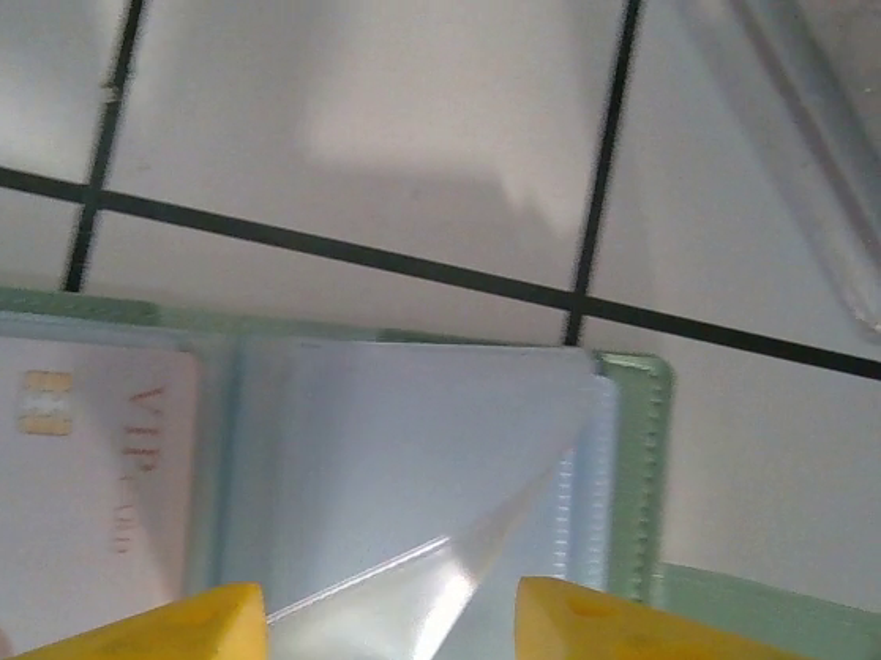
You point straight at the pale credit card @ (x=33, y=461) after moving six centimetres to the left and one centimetre up.
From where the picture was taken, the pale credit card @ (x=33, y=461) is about eleven centimetres away.
